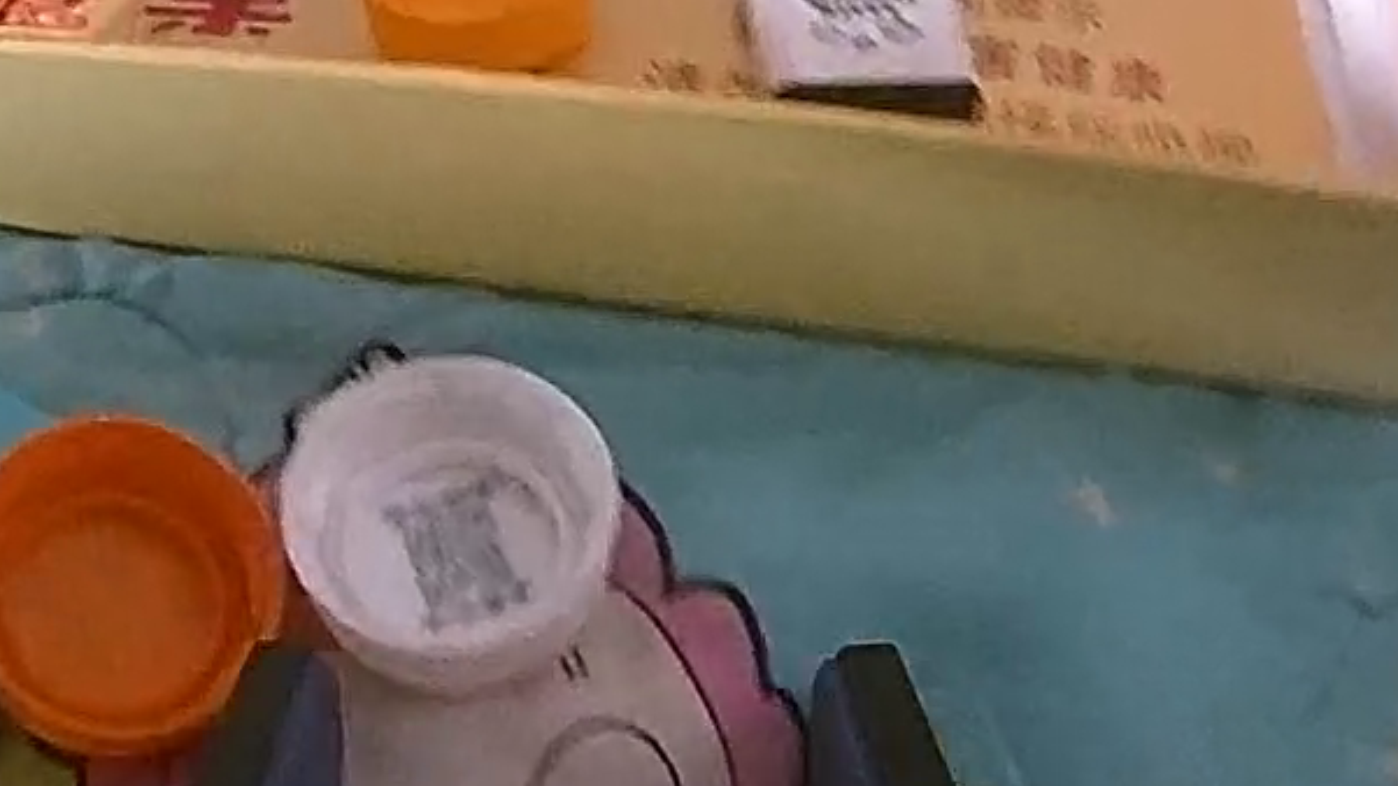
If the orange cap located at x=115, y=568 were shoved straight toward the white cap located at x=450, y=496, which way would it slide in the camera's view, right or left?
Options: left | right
right

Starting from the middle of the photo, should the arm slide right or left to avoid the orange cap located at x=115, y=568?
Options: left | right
right

